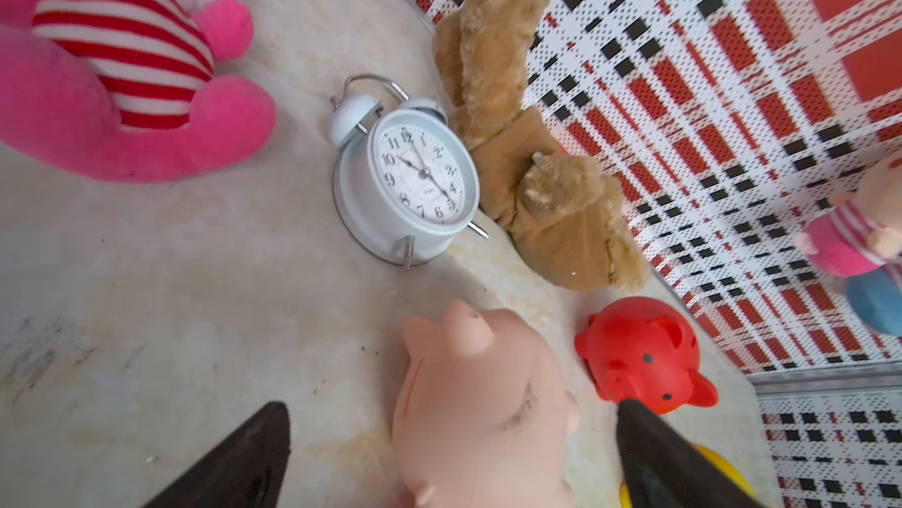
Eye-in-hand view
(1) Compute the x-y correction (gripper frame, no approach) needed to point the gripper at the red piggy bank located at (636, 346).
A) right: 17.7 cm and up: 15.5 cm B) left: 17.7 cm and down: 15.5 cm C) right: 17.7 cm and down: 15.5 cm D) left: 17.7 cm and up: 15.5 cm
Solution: C)
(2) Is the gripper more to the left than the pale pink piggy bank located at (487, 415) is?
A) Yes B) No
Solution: A)
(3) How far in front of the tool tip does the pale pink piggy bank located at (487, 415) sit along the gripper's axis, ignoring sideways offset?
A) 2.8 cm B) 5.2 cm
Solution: B)
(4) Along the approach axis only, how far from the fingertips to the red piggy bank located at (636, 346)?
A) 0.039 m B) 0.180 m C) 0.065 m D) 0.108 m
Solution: B)
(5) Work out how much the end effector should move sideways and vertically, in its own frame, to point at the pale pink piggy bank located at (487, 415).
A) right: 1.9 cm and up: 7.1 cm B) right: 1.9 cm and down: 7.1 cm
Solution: B)
